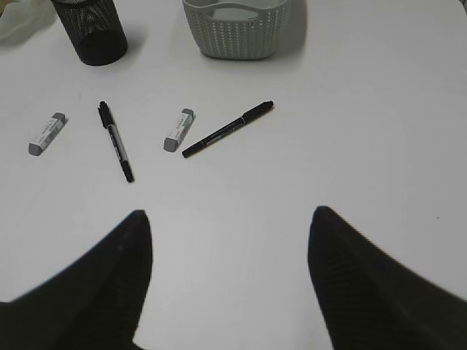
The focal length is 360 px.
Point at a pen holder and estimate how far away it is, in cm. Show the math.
Position in the image: (91, 22)
Edge pixels: (69, 37), (117, 14)
Size in the image = √((117 - 69)² + (37 - 14)²) = 53 px
Real size ≈ 7.6 cm
Depth = focal length × real size / size in the image = 360 × 7.6 / 53 = 51.6 cm
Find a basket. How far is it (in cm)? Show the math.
Position in the image: (245, 29)
Edge pixels: (190, 29), (284, 29)
Size in the image = 284 - 190 = 94 px
Real size ≈ 12.9 cm
Depth = focal length × real size / size in the image = 360 × 12.9 / 94 = 49.4 cm
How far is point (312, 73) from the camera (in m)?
0.504
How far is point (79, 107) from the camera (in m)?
0.490
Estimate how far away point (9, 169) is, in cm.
43.6
